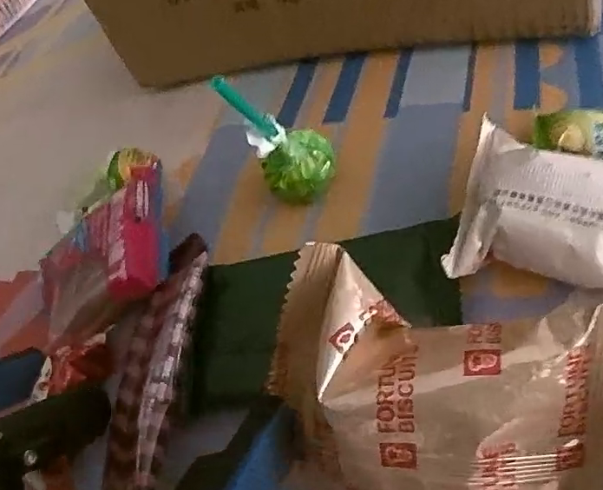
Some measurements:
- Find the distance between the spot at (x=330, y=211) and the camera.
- 18.3 centimetres
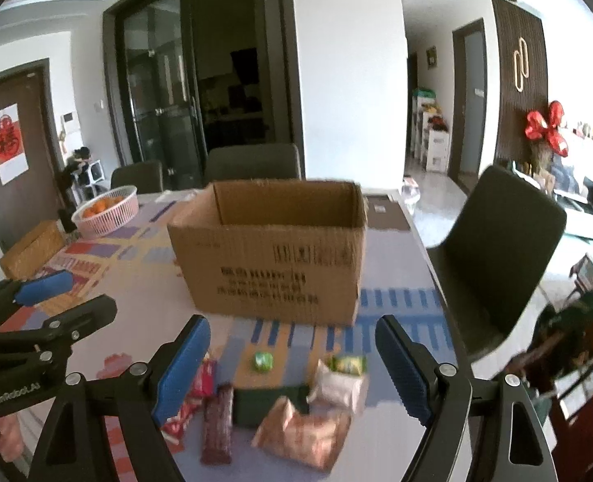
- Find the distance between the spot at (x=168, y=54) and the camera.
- 127.5 centimetres
